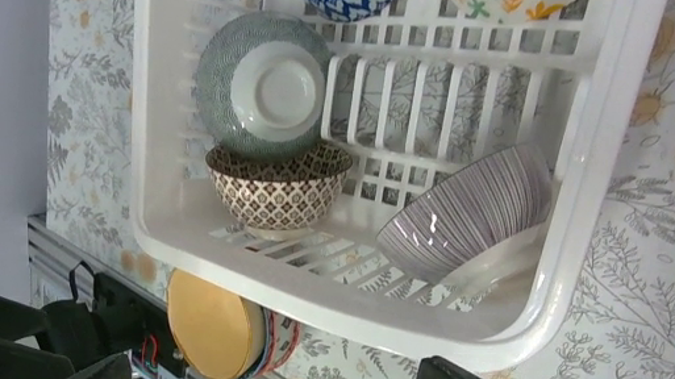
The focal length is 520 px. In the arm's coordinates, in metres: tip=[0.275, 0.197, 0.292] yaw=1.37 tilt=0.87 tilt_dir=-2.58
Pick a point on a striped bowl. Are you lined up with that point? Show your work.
Striped bowl: at (498, 196)
Going straight down, the gripper lands at: (475, 228)
Gap right in the image ≈ 0.007 m
Gap up in the image ≈ 0.018 m
Image right, in the arm's axes = (cos(yaw), sin(yaw)) = (cos(1.37), sin(1.37)) = (0.199, 0.980)
Image up, in the arm's axes = (-sin(yaw), cos(yaw)) = (-0.980, 0.199)
Move = gap right · image right + gap up · image up = 0.007 · (0.199, 0.980) + 0.018 · (-0.980, 0.199) = (-0.016, 0.010) m
Goal = tip + move = (0.275, 0.197) + (-0.016, 0.010) = (0.259, 0.207) m
Length of the move = √((-0.016)² + 0.010²) = 0.019 m
Lined up (within 0.02 m)? 0.019 < 0.02, so yes
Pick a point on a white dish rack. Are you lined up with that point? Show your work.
White dish rack: at (538, 82)
Going straight down, the gripper lands at: (475, 228)
Gap right in the image ≈ -0.005 m (as if seen from straight overhead; perspective puts the point's pixel right of the landing spot)
Gap up in the image ≈ 0.081 m
Image right, in the arm's axes = (cos(yaw), sin(yaw)) = (cos(1.37), sin(1.37)) = (0.199, 0.980)
Image up, in the arm's axes = (-sin(yaw), cos(yaw)) = (-0.980, 0.199)
Move = gap right · image right + gap up · image up = -0.005 · (0.199, 0.980) + 0.081 · (-0.980, 0.199) = (-0.080, 0.011) m
Goal = tip + move = (0.275, 0.197) + (-0.080, 0.011) = (0.195, 0.208) m
Length of the move = √((-0.080)² + 0.011²) = 0.081 m
Lined up (within 0.02 m)? 0.081 ≥ 0.02, so no
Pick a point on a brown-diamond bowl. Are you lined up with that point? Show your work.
Brown-diamond bowl: at (278, 199)
Going straight down, the gripper lands at: (475, 228)
Gap right in the image ≈ -0.143 m
Gap up in the image ≈ 0.000 m
Image right, in the arm's axes = (cos(yaw), sin(yaw)) = (cos(1.37), sin(1.37)) = (0.199, 0.980)
Image up, in the arm's axes = (-sin(yaw), cos(yaw)) = (-0.980, 0.199)
Move = gap right · image right + gap up · image up = -0.143 · (0.199, 0.980) + 0.000 · (-0.980, 0.199) = (-0.028, -0.140) m
Goal = tip + move = (0.275, 0.197) + (-0.028, -0.140) = (0.247, 0.057) m
Length of the move = √((-0.028)² + (-0.140)²) = 0.143 m
Lined up (within 0.02 m)? 0.143 ≥ 0.02, so no
